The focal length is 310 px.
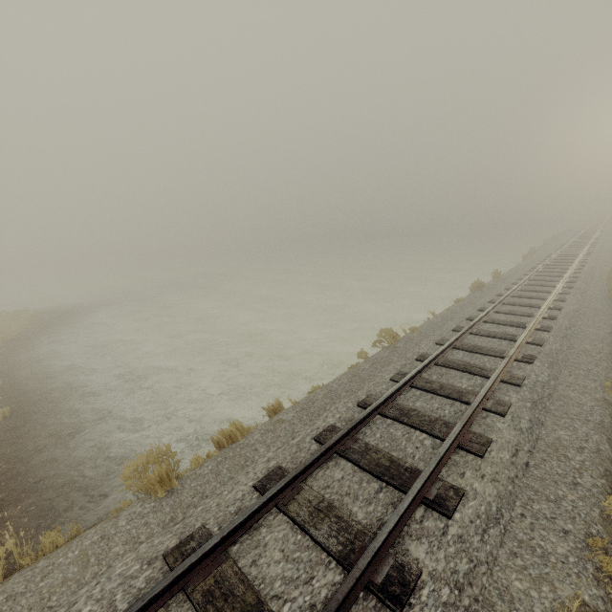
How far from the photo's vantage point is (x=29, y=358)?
13.5 meters

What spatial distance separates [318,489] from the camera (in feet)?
15.5

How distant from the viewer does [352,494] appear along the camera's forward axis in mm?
4574

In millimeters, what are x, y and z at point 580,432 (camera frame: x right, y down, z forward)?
(5071, 2337, 5645)

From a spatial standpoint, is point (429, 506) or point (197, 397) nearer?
point (429, 506)

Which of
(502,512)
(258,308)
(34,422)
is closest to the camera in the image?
(502,512)

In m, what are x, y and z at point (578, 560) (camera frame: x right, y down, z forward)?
(3.23, 3.03, 3.64)

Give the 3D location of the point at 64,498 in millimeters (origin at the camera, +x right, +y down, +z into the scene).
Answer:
(-4645, 3707, 5887)

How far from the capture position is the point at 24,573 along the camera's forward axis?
13.5 ft

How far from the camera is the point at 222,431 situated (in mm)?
6527

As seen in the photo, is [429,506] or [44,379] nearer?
[429,506]

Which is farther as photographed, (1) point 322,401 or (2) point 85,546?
(1) point 322,401

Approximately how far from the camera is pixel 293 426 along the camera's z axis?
6.50m

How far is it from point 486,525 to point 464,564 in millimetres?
692

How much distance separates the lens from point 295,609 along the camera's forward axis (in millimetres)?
3264

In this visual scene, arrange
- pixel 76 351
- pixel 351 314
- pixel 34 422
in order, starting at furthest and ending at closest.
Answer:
pixel 351 314
pixel 76 351
pixel 34 422

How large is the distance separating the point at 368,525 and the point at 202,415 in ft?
18.8

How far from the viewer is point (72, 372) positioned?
11.7 m

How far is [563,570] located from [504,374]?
452 cm

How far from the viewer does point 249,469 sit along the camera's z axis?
5.32m
